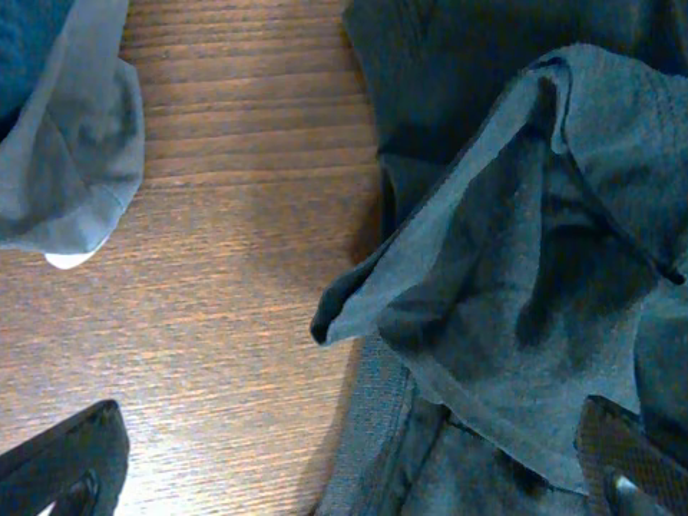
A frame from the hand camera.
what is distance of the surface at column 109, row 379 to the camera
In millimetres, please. approx. 169 millimetres
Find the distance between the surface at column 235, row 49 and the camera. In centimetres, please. approx. 15.5 centimetres
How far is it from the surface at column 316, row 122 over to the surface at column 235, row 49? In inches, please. approx. 1.4 inches
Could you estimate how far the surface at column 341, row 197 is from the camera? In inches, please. approx. 6.5 inches
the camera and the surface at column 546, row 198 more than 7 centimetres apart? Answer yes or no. yes
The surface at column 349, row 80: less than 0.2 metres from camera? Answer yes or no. yes
